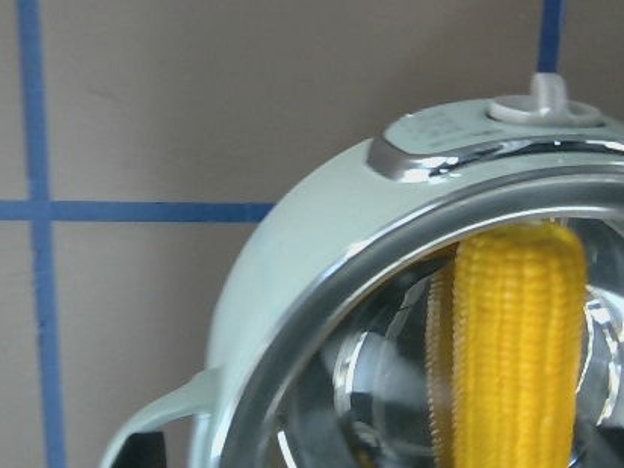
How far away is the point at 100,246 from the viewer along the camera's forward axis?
1.077ft

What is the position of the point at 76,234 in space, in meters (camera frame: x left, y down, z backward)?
(0.109, 0.000, -0.326)

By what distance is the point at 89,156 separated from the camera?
31.6 cm

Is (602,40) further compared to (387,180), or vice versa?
(602,40)

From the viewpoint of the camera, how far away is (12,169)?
31.6 cm

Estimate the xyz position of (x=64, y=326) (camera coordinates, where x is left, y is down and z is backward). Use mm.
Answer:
(118, 44, -338)

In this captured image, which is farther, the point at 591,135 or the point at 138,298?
the point at 138,298

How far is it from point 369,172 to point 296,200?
31 millimetres

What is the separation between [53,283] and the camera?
33.1 centimetres

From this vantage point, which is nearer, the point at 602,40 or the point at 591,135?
the point at 591,135

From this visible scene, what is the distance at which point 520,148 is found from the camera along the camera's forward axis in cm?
20.7

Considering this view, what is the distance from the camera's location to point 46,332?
0.338 metres

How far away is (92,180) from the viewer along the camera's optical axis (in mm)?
319

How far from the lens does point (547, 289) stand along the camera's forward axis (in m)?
0.240

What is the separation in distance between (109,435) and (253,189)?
144 millimetres

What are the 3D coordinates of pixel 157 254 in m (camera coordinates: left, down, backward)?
(0.073, 0.009, -0.331)

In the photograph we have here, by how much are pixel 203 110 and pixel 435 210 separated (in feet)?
0.485

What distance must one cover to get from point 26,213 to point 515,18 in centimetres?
24.1

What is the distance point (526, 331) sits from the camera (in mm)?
245

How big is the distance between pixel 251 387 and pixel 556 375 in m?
0.110

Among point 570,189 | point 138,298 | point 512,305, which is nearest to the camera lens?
point 570,189

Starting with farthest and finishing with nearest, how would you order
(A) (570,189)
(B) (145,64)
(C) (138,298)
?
1. (C) (138,298)
2. (B) (145,64)
3. (A) (570,189)

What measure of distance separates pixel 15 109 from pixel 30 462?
176 millimetres
